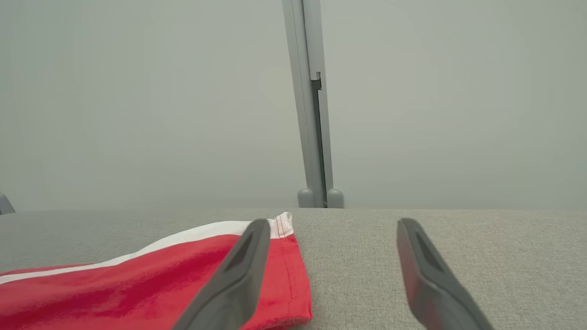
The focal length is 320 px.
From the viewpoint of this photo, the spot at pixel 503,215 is 37 centimetres away.
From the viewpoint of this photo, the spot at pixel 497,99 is 58 centimetres away.
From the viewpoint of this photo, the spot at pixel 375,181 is 72 centimetres away.
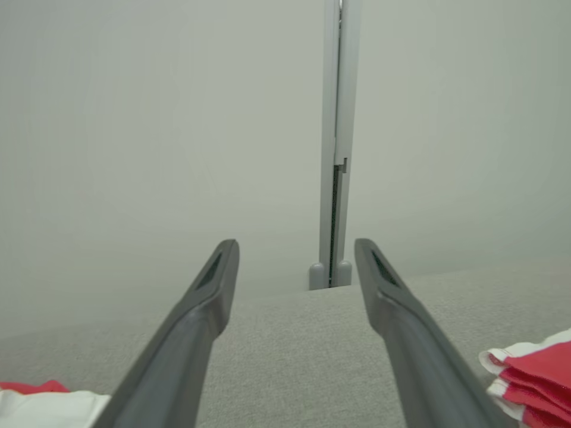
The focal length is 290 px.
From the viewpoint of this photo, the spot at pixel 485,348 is 28 centimetres away.
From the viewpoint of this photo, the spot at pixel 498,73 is 65 centimetres away.
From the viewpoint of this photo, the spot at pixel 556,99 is 69 centimetres away.
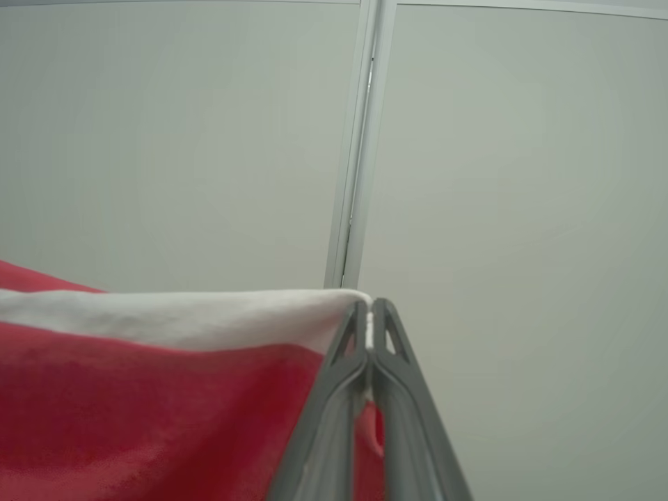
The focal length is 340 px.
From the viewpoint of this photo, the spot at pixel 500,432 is 62 centimetres away.
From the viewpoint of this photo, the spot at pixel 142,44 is 84 centimetres away.
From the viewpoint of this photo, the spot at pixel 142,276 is 81 centimetres away.
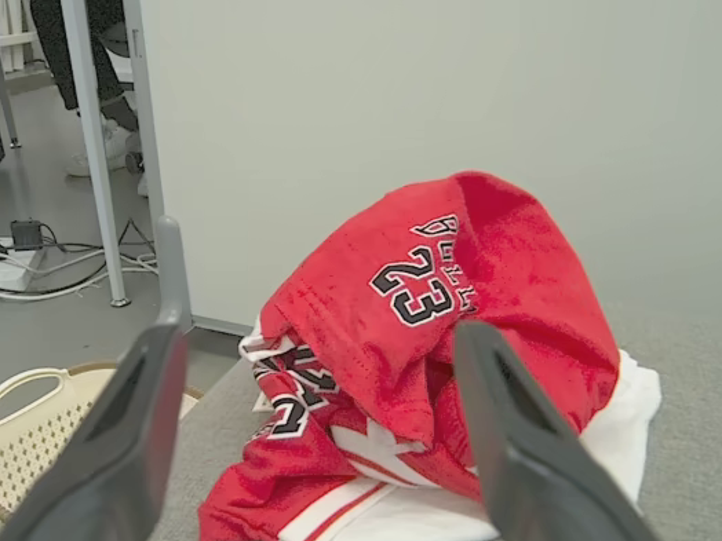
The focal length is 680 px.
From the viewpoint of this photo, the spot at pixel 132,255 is 150 centimetres away.
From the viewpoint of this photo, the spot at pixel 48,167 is 228 centimetres away.
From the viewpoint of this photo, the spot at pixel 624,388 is 37 centimetres away.
